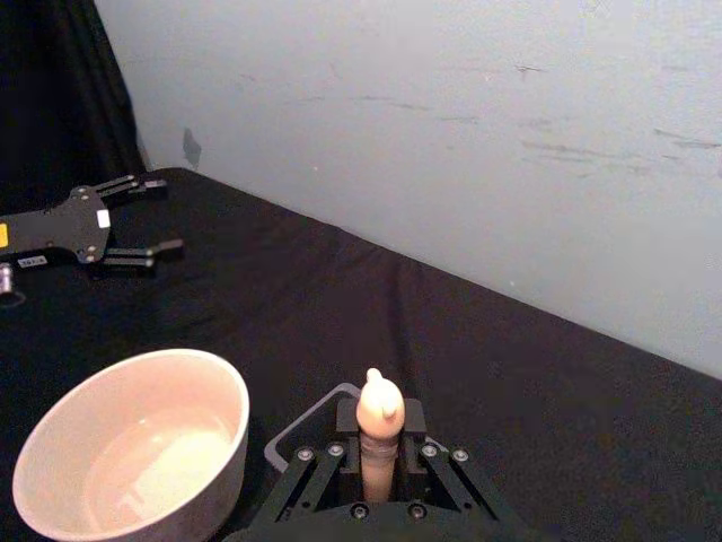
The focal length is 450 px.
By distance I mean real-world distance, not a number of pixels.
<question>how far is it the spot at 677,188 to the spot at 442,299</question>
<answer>It comes to 22.1 cm.</answer>
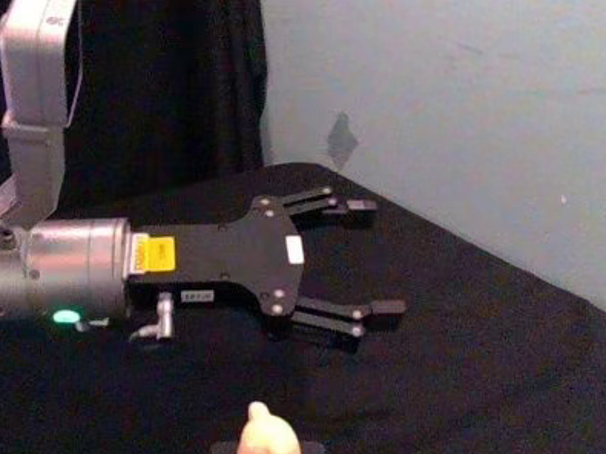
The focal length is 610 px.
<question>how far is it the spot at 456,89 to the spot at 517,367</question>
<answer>It comes to 28.3 cm.</answer>
